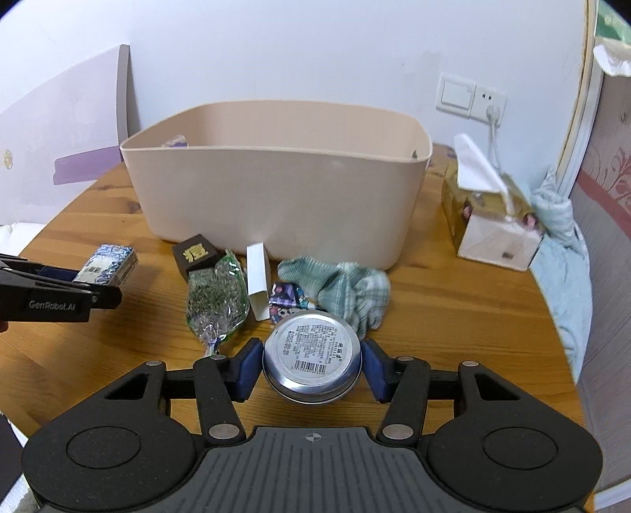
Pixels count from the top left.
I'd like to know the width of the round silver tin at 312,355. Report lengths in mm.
roughly 43 mm
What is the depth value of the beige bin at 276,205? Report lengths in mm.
Roughly 220 mm.
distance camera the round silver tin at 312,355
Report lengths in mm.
Roughly 128 mm.
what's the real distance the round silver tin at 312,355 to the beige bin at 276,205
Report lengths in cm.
Just about 13.2 cm.
